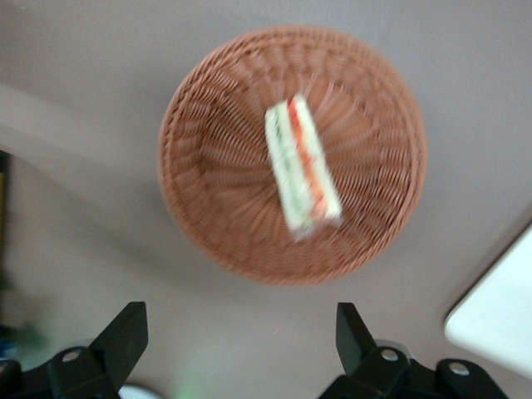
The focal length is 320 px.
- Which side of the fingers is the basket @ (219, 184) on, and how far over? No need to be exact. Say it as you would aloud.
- Left five centimetres
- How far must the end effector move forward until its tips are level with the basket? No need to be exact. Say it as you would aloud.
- Twenty-six centimetres
